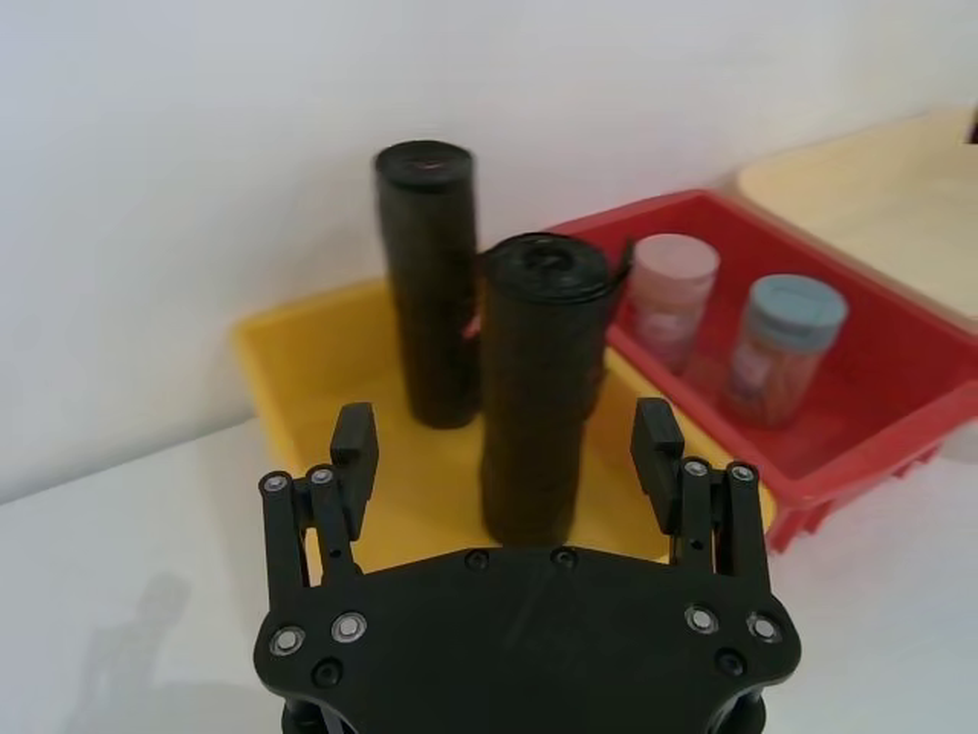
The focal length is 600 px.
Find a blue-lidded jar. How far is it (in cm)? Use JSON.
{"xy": [796, 314], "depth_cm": 32.8}
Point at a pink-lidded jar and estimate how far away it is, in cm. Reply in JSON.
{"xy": [674, 268], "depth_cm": 36.6}
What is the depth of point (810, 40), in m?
0.458
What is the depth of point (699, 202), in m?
0.469
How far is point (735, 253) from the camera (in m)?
0.454
